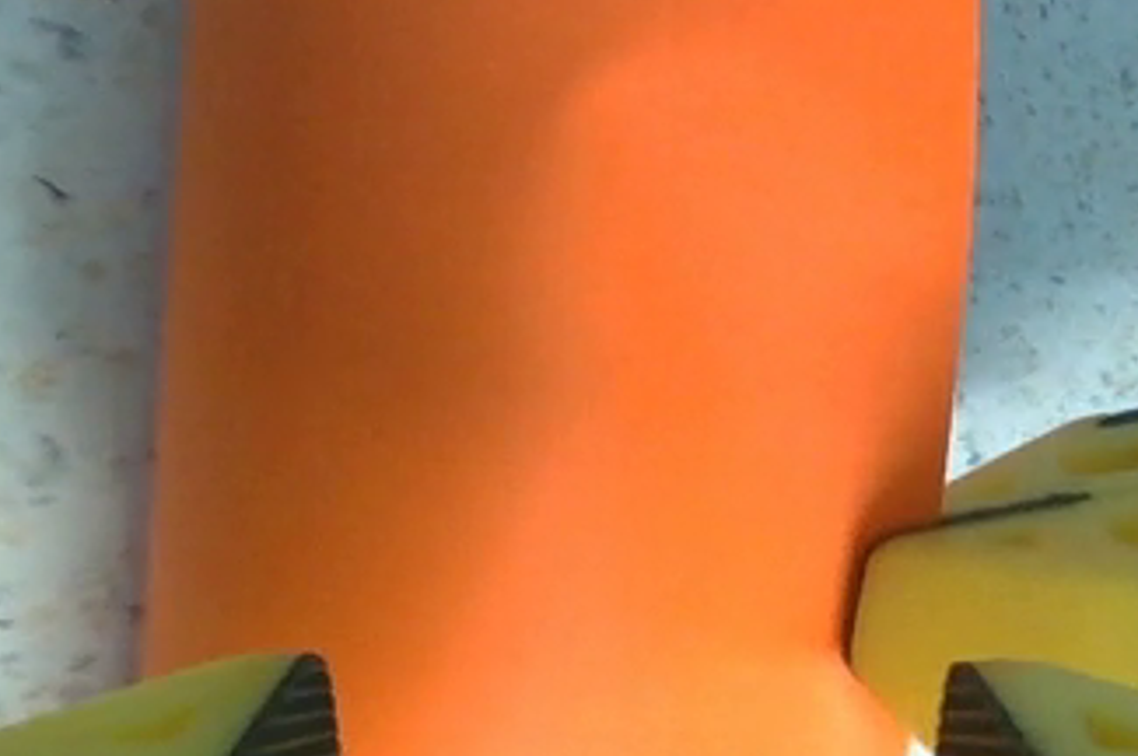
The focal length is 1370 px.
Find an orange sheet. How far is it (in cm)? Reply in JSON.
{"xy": [583, 85], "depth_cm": 11.9}
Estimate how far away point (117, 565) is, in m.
0.143
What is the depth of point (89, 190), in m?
0.141
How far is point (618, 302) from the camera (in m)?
0.122
